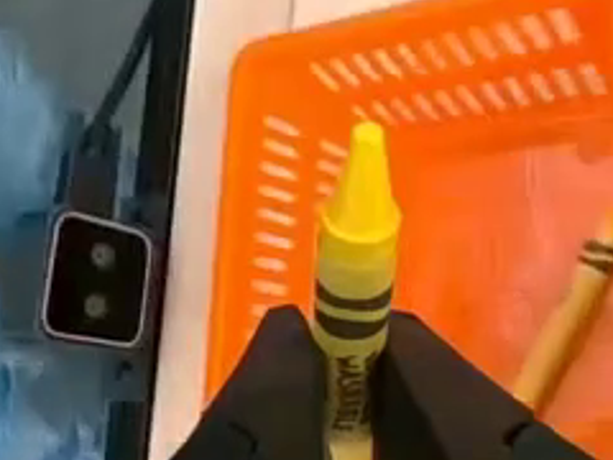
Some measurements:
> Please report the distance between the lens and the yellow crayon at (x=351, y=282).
~8.9 cm.
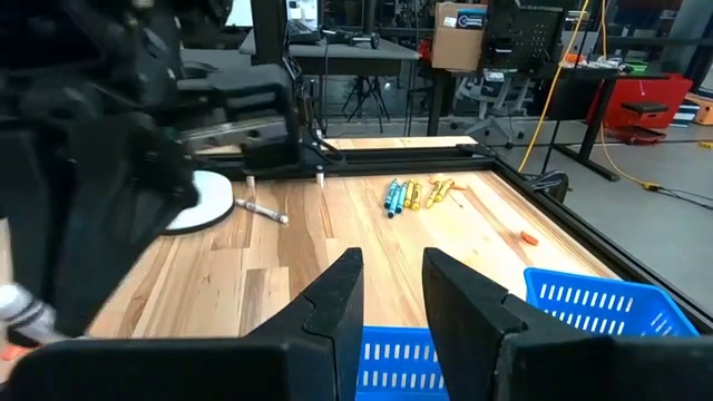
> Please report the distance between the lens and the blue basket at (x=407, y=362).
~25.9 cm.
